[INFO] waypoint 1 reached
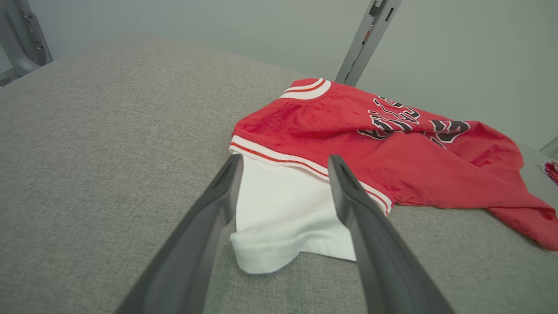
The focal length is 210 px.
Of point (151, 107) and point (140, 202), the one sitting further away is point (151, 107).
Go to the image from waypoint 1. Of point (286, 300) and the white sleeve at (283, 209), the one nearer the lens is point (286, 300).
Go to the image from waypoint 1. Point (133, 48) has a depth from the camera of 0.320 meters.
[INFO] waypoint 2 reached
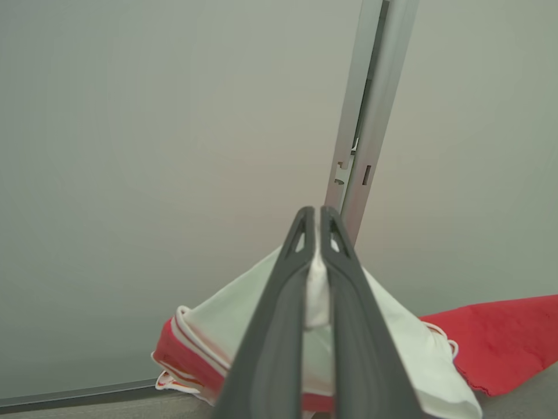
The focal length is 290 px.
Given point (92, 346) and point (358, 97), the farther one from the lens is point (92, 346).
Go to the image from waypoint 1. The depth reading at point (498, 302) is 0.172 meters.
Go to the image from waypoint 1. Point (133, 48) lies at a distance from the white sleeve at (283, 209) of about 0.343 meters.
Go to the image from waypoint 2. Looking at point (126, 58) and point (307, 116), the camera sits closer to point (126, 58).
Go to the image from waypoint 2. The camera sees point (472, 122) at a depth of 0.449 meters.
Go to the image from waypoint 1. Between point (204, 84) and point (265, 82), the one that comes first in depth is point (204, 84).
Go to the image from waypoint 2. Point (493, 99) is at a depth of 0.438 meters.
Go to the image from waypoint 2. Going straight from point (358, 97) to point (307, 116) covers 0.082 meters.
